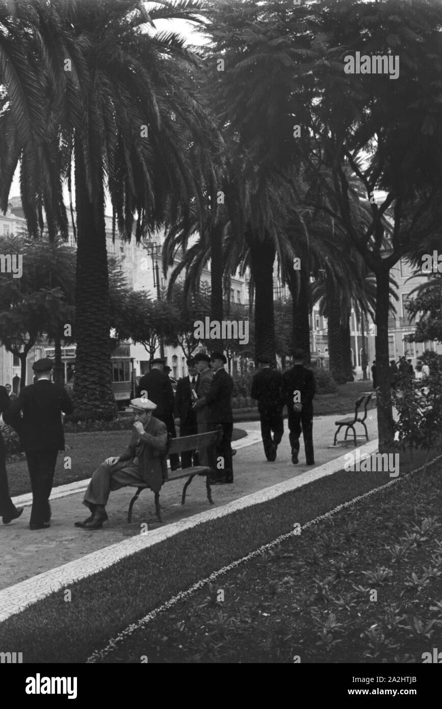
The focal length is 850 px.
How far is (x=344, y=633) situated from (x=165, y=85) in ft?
50.4

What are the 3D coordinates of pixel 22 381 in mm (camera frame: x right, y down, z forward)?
(-8194, 1106, 34938)

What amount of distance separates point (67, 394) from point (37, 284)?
27.7m

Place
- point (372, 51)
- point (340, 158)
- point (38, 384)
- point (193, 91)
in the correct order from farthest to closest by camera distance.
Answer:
point (193, 91) > point (340, 158) > point (372, 51) > point (38, 384)

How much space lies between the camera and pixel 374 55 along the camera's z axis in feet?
40.4

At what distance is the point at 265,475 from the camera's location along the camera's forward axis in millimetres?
12531

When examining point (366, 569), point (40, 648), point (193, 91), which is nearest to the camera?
point (40, 648)

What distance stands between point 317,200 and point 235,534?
969cm

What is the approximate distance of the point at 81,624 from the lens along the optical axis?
5.23 meters

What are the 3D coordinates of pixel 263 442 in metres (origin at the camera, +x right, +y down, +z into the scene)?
(0.72, 1.48, 14.12)

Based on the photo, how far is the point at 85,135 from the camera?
1678 cm

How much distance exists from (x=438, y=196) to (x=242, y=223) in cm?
1009

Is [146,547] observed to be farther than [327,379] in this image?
No

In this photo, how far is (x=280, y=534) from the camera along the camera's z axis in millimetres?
7766

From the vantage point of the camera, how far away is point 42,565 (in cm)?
730

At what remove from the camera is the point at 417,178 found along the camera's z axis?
14.0 meters

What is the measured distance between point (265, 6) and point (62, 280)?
2485 cm

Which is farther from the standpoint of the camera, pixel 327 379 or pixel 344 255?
pixel 327 379

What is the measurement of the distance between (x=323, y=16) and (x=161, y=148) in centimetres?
702

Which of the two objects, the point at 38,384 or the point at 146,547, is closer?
the point at 146,547

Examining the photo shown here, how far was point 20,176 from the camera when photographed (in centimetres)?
1894

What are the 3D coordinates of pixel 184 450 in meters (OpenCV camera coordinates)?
(-0.42, 1.12, 9.86)

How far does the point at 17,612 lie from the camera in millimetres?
5711
